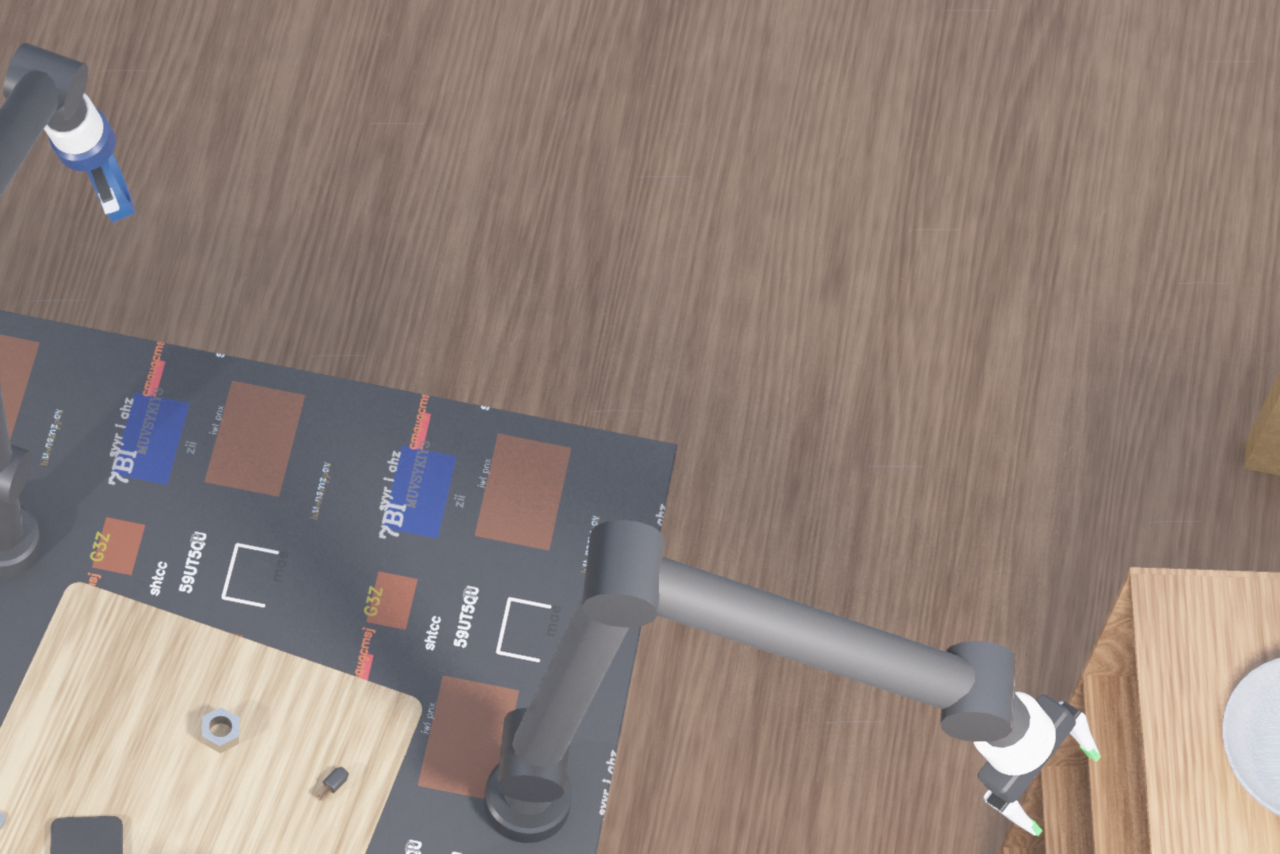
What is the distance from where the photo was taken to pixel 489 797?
3717 millimetres

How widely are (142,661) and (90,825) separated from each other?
196 millimetres

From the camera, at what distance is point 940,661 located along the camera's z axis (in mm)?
3390

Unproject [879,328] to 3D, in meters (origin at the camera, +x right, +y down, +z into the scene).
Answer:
(0.337, -0.139, 5.017)

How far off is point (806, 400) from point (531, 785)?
1.438 m

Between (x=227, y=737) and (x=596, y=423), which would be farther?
(x=596, y=423)

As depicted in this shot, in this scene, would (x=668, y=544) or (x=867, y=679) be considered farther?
(x=668, y=544)

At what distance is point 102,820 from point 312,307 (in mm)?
1389

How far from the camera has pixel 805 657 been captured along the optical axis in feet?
10.931

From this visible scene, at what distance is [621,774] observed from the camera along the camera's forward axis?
4660mm

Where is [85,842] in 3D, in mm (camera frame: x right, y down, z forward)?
(-573, 429, 3683)

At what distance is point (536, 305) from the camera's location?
4988mm

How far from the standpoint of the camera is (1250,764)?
141.82 inches

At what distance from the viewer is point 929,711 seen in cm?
474.0

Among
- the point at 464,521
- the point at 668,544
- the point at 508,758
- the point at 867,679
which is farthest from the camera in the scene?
the point at 668,544

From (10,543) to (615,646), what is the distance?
78.9 centimetres

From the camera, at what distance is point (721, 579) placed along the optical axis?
10.796 ft

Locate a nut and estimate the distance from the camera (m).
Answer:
(220,719), 3.758 m
